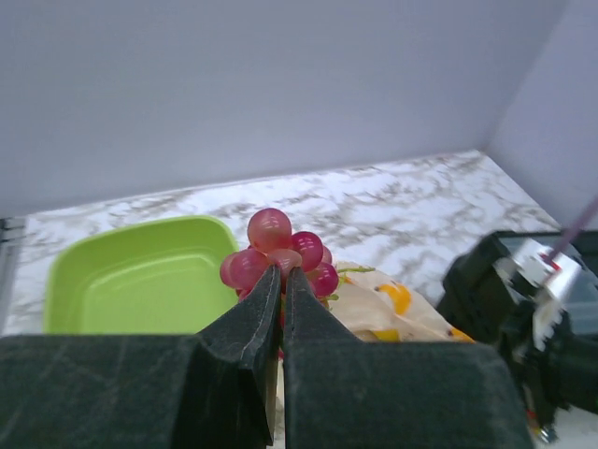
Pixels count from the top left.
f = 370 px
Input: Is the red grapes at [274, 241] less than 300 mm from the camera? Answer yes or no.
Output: yes
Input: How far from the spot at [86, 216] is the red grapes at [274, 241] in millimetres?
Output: 704
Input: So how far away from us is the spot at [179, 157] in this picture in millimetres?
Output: 742
